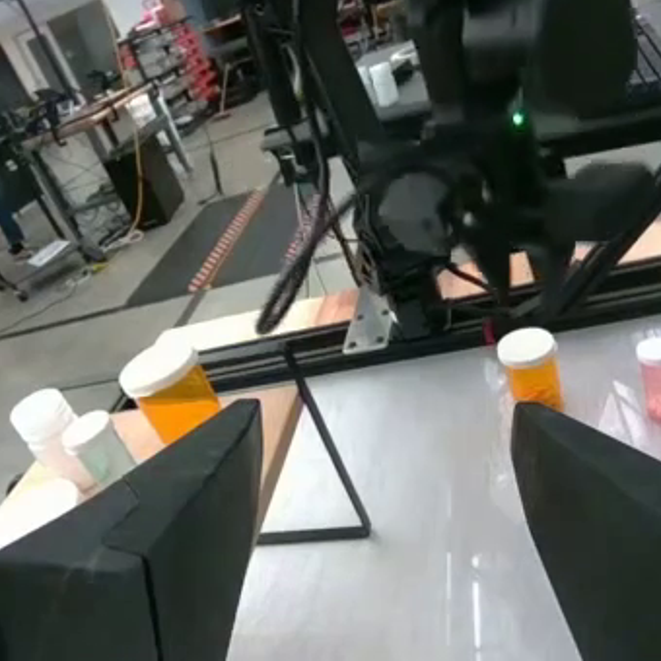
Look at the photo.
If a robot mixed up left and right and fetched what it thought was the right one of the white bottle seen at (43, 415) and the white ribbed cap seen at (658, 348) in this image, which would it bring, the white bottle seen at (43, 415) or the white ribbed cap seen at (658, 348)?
the white bottle
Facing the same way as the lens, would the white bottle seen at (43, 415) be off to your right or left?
left
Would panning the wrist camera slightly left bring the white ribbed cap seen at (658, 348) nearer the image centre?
no
